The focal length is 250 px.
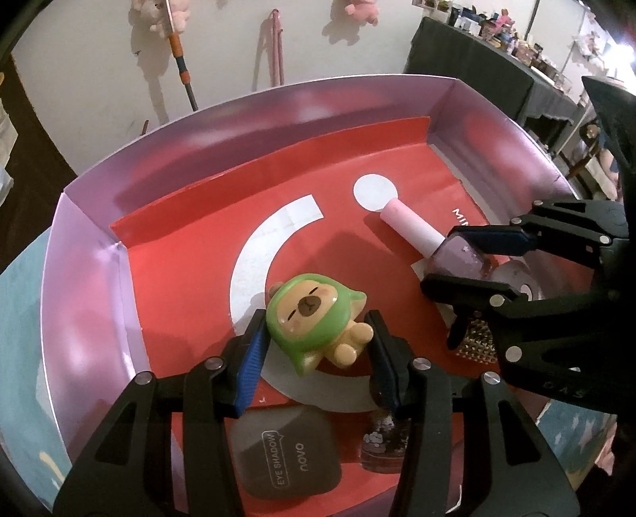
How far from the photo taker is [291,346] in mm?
93

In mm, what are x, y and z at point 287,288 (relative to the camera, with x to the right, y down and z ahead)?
(-12, 15, 107)

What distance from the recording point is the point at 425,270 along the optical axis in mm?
137

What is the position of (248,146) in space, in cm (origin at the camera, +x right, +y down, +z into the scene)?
(-4.2, -6.7, 13.9)

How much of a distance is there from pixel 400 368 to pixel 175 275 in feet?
0.44

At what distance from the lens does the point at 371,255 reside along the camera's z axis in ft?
0.48

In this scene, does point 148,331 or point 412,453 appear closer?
point 412,453

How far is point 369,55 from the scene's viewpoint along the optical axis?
2.977 feet

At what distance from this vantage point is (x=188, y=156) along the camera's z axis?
12.3cm

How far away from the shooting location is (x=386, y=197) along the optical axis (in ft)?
0.54

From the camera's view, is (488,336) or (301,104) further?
(301,104)

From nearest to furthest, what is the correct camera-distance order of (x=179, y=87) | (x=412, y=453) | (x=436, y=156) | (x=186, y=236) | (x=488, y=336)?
(x=412, y=453), (x=488, y=336), (x=186, y=236), (x=436, y=156), (x=179, y=87)

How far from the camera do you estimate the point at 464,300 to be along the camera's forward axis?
101 mm

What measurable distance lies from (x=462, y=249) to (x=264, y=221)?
0.12 meters

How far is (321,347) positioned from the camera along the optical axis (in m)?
0.09

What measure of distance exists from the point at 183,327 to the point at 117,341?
0.05 meters

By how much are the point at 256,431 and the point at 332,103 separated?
0.19 metres
